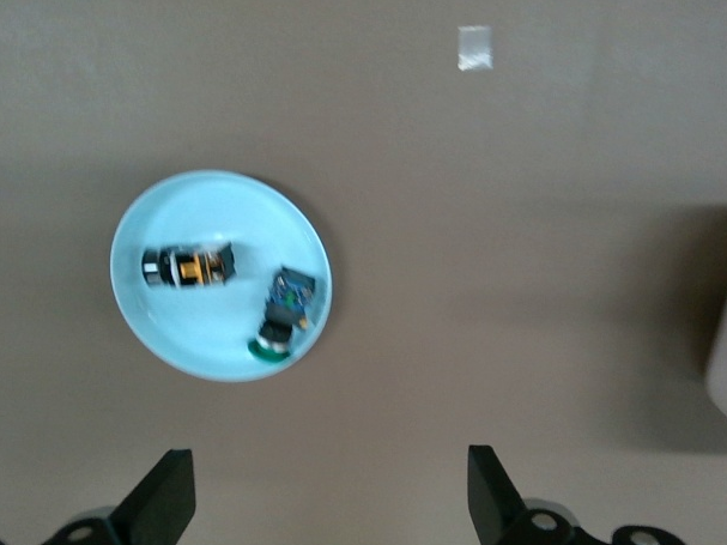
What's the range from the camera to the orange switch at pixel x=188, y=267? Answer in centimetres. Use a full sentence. From the viewpoint of this photo, the orange switch at pixel x=188, y=267 is 36.9 centimetres away.
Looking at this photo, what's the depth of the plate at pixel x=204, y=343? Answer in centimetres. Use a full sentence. Looking through the camera, the plate at pixel x=204, y=343 is about 42.3 centimetres away.
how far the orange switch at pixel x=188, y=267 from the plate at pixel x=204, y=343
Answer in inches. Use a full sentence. Taking depth into account, the orange switch at pixel x=188, y=267 and the plate at pixel x=204, y=343 are 3.5 inches apart.
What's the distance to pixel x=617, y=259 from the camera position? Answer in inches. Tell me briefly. The range from the camera to pixel x=617, y=259 is 16.0 inches.
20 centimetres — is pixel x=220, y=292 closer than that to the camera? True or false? false
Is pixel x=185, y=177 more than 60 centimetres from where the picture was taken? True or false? false
